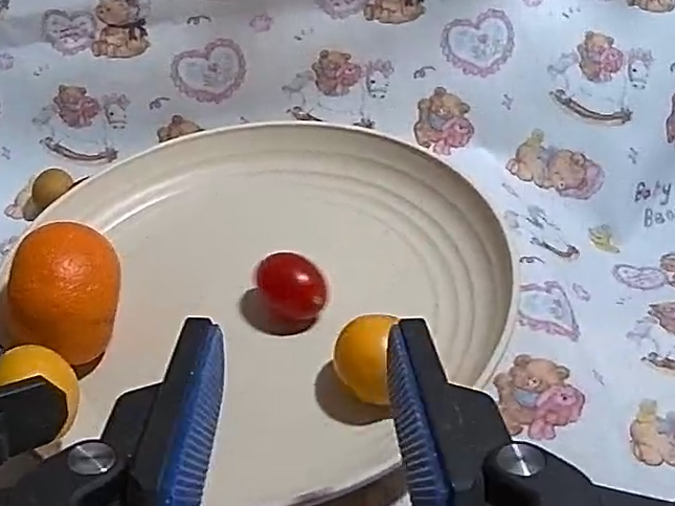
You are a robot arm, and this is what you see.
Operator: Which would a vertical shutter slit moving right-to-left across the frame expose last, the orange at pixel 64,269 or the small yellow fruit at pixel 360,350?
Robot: The orange
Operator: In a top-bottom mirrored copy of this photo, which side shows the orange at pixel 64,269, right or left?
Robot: Left
